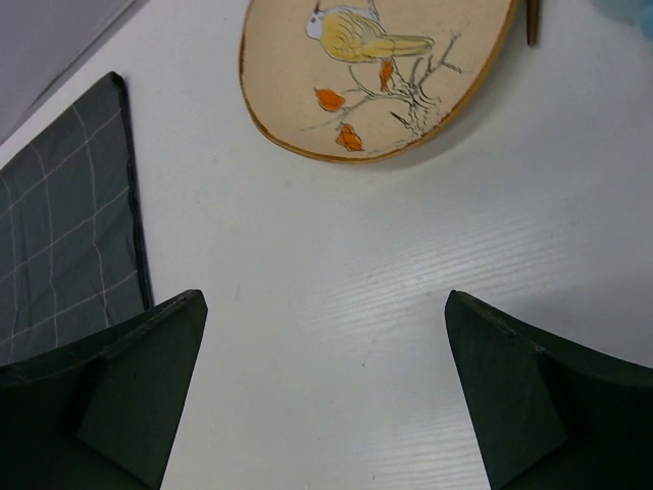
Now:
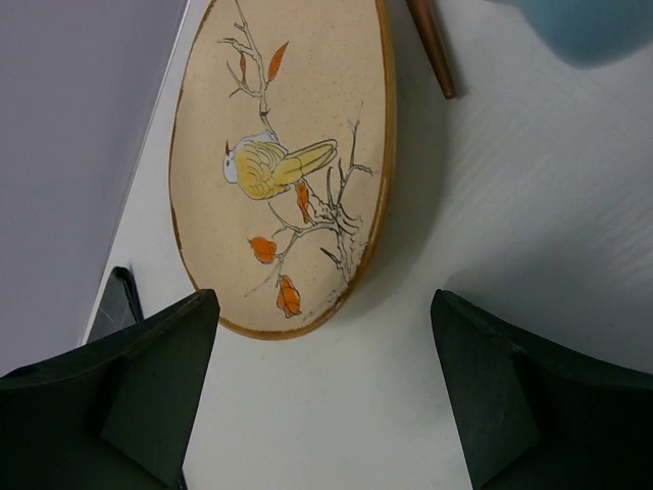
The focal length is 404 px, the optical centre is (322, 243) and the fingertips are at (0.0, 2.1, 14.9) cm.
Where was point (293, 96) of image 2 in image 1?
out of view
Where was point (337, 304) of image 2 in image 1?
[407, 147]
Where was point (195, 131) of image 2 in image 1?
out of view
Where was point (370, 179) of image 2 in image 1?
[458, 75]
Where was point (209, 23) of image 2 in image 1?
out of view
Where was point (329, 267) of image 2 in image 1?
[396, 126]
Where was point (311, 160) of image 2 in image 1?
[405, 47]
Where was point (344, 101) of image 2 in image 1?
[452, 15]
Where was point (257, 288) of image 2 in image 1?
[315, 127]
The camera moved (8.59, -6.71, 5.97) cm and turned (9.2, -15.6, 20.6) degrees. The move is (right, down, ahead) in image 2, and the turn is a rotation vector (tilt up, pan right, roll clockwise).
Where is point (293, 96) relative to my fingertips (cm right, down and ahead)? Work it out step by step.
In image 1: out of view, so can't triangulate
Depth by eye ≈ 20.7 cm
Right of the camera = (x - centre x) × depth / focal length = (293 - 322) × 20.7 / 404 = -1.5 cm
Down from the camera = (y - centre y) × depth / focal length = (96 - 243) × 20.7 / 404 = -7.5 cm
From the fingertips = (right, down, depth) - fingertips = (-1.5, -7.5, 20.7) - (0.0, 2.1, 14.9) = (-1.5, -9.6, 5.8) cm
Would closing now pinch that exact spot? no
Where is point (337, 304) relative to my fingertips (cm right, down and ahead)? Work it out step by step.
In image 1: (407, 147)
Lens distortion: small
Corrected for the turn = (407, 147) rotated by (-9.2, 15.6, -20.6) degrees = (493, 162)
Disparity in x = 493 - 337 = 156 px
Pixels from centre = 493 - 322 = 171 px
Depth = (focal length × move right - pixels from centre × move ahead) / disparity = (404 × 8.59 - 171 × 5.97) / 156 = (3470.36 - 1020.87) / 156 = 2449.49 / 156 = 15.7 cm
Right of the camera = (x - centre x) × depth / focal length = (337 - 322) × 15.7 / 404 = 0.6 cm
Down from the camera = (y - centre y) × depth / focal length = (304 - 243) × 15.7 / 404 = 2.4 cm
From the fingertips = (right, down, depth) - fingertips = (0.6, 2.4, 15.7) - (0.0, 2.1, 14.9) = (0.6, 0.3, 0.8) cm
Would closing now pinch that exact spot? yes
